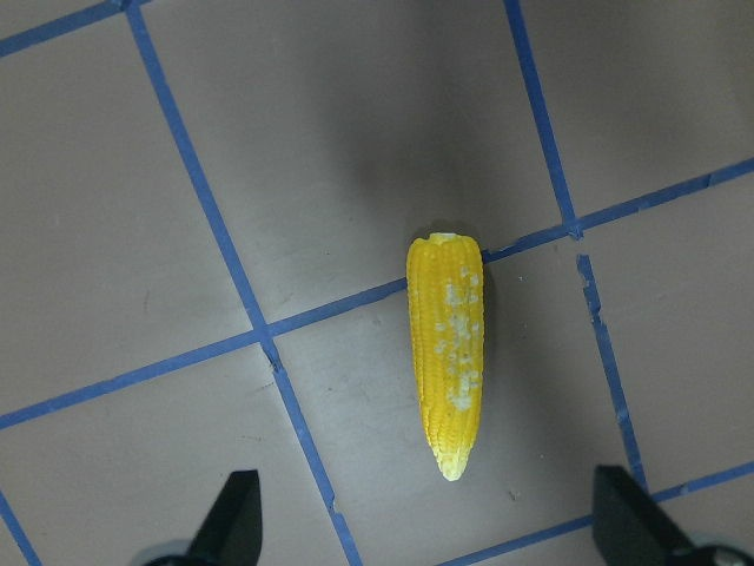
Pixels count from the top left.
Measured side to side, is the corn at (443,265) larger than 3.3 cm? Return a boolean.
True
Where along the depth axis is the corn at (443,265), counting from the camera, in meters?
0.351 m
